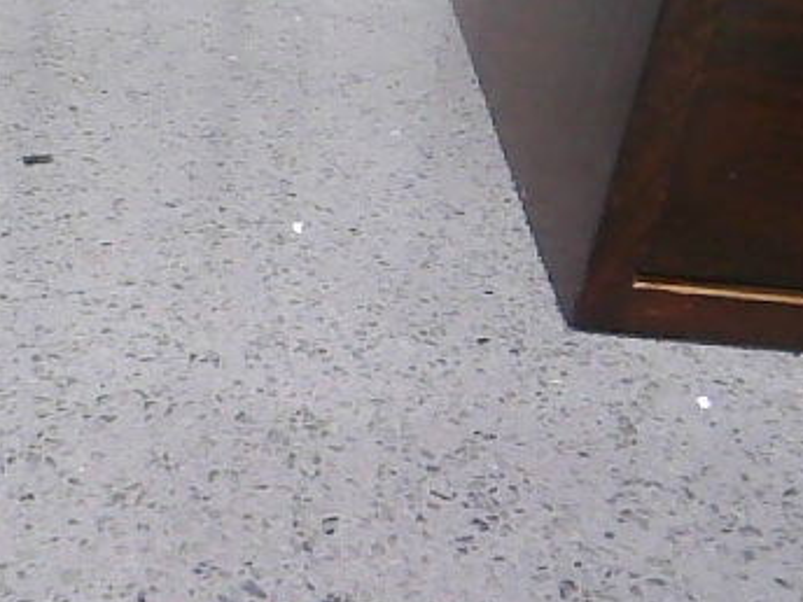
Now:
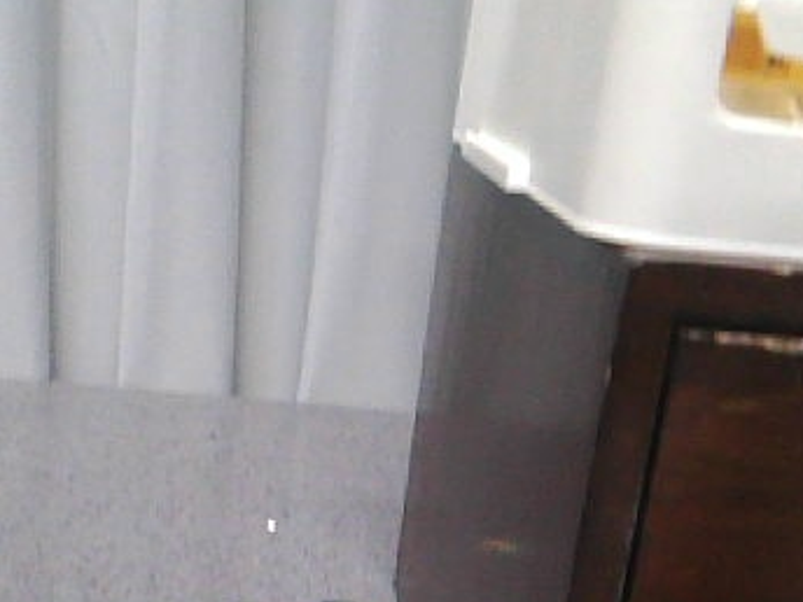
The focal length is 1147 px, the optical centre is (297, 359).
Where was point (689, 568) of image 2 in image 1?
out of view
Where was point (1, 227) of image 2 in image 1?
out of view
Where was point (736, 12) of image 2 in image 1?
out of view
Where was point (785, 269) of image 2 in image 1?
out of view
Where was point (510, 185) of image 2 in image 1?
out of view
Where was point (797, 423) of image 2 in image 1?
out of view
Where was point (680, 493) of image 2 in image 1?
out of view
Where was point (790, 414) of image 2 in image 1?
out of view
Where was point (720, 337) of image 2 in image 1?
out of view
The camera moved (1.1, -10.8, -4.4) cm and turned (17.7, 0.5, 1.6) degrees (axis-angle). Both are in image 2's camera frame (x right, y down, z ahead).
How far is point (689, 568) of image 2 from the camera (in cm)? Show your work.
Same point in image 1: out of view, so can't triangulate
Estimated depth ≈ 26.2 cm
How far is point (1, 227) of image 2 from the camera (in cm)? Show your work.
Same point in image 1: out of view, so can't triangulate
Estimated depth ≈ 76.8 cm
